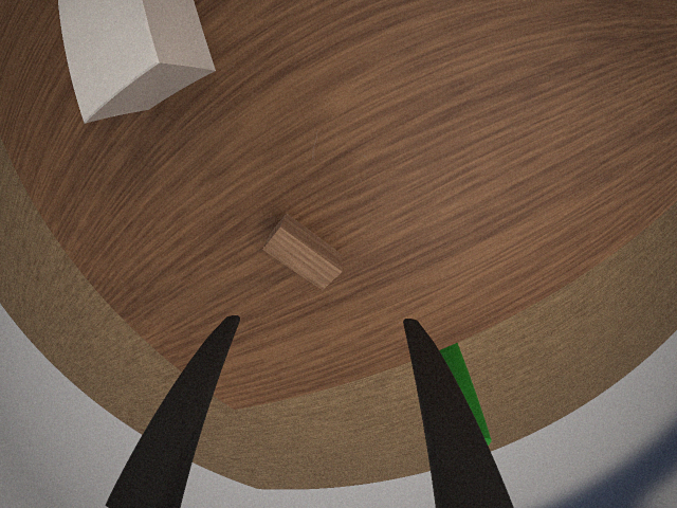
| gripper-frame up/down to the box @ [131, 53] (meters; positive means down) | -0.118 |
| left/right shift for the block @ [304, 252] (meters; positive means right) | -0.012 |
| the box @ [131, 53] sideways distance from gripper (meters; count right as positive) | -0.072 |
| nearest fingertip candidate pixel [436, 337] vs pixel [325, 293] | pixel [325, 293] |
| the box @ [131, 53] along-axis offset from fingertips (meters) | 0.008 |
